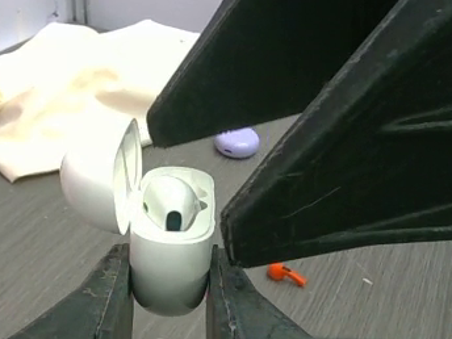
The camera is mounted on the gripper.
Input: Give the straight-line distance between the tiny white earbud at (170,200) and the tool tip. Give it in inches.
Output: 1.1 inches
